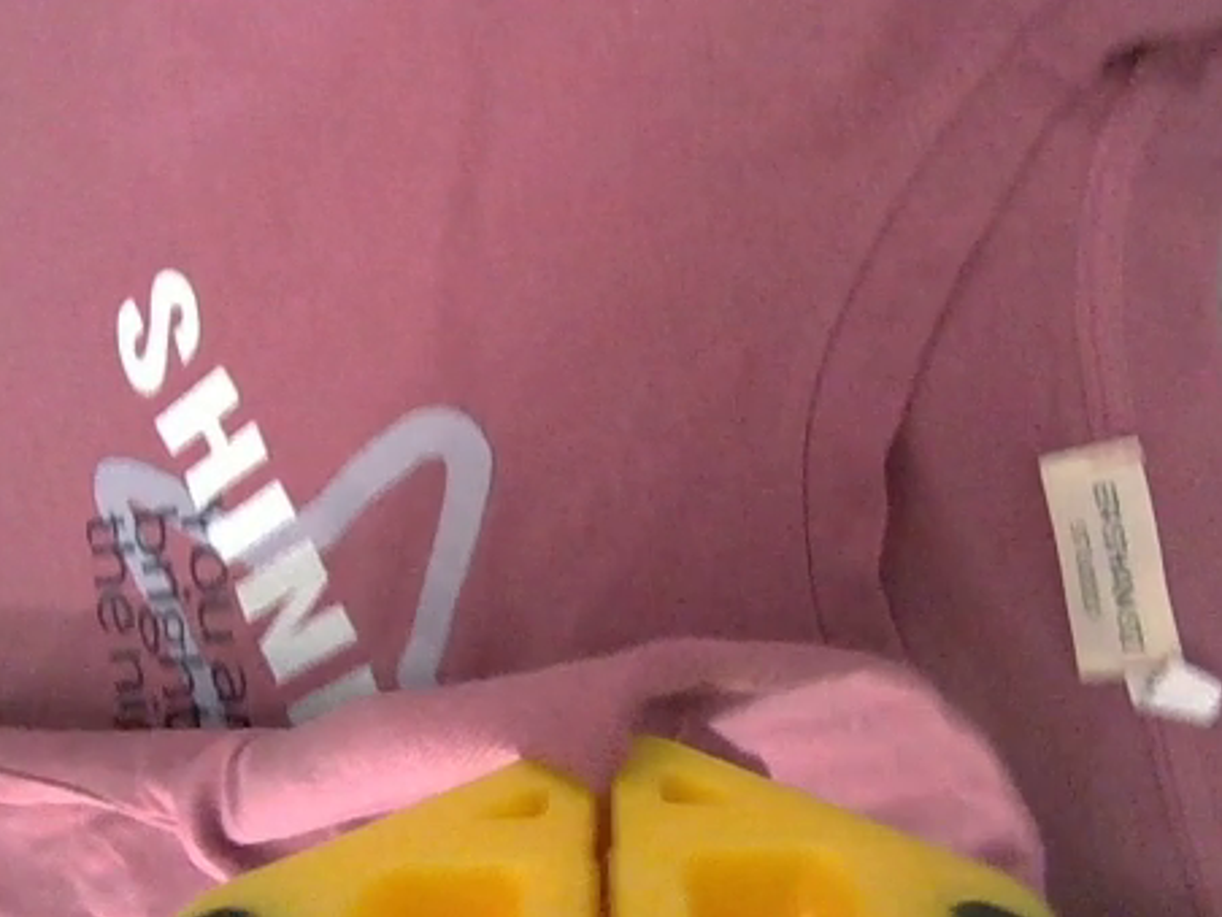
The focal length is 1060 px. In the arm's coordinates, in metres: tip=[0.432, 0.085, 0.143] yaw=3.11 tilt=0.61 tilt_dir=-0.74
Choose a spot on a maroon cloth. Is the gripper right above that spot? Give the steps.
Maroon cloth: at (536, 98)
Where the gripper would land: (903, 539)
Gap right in the image: about -0.077 m
Gap up in the image: about 0.092 m
Image right, in the arm's axes = (cos(yaw), sin(yaw)) = (cos(3.11), sin(3.11)) = (-1.000, 0.032)
Image up, in the arm's axes = (-sin(yaw), cos(yaw)) = (-0.032, -1.000)
Move = gap right * image right + gap up * image up = -0.077 * (-1.000, 0.032) + 0.092 * (-0.032, -1.000) = (0.074, -0.094) m
Target = tip + move = (0.432, 0.085) + (0.074, -0.094) = (0.506, -0.009) m
Length of the move = sqrt(0.074^2 + (-0.094)^2) = 0.120 m
Lined up (within 0.02 m)? 0.120 >= 0.02, so no
